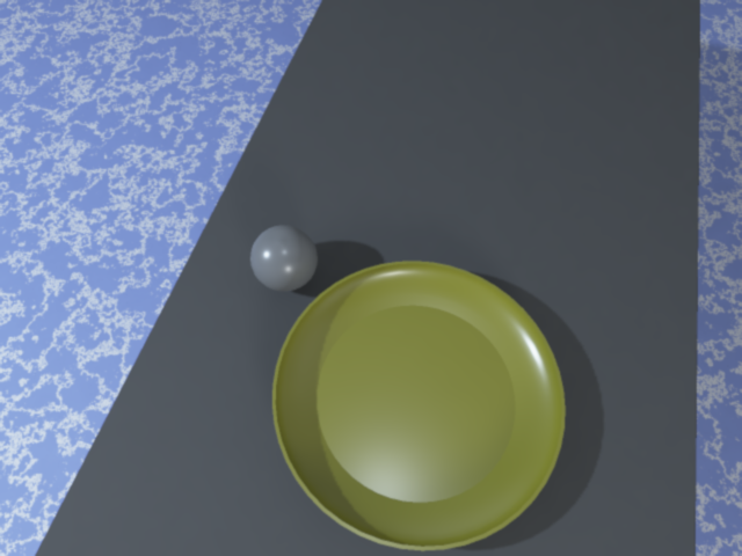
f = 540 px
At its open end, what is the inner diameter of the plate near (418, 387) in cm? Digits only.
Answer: 25.7
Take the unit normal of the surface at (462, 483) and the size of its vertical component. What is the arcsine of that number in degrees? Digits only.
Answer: 90
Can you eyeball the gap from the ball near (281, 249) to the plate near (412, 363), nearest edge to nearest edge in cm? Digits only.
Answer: 2.1
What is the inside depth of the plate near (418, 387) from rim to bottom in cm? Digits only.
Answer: 2.6
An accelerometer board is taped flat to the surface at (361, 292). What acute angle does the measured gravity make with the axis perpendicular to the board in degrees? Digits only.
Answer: 32
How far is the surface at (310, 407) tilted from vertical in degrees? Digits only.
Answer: 69
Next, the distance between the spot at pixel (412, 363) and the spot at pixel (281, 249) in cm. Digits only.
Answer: 16.7
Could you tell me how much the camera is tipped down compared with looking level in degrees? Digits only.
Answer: 62
